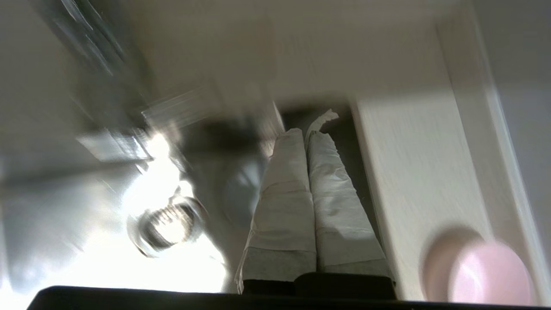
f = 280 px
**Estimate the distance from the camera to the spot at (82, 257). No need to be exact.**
about 42 cm

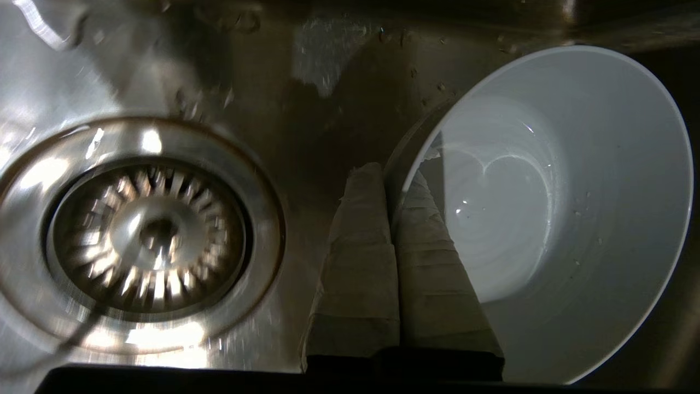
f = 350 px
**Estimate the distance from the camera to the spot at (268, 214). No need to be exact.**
about 23 cm

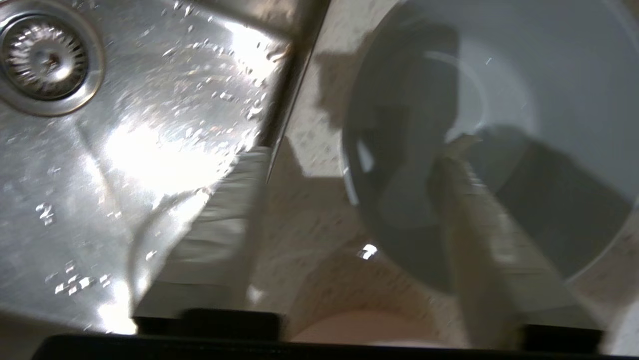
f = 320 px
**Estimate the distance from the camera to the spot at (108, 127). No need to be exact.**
about 34 cm

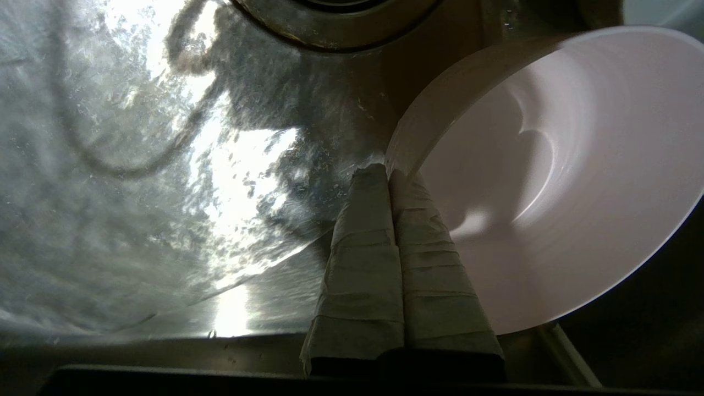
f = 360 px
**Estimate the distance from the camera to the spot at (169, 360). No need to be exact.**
about 27 cm

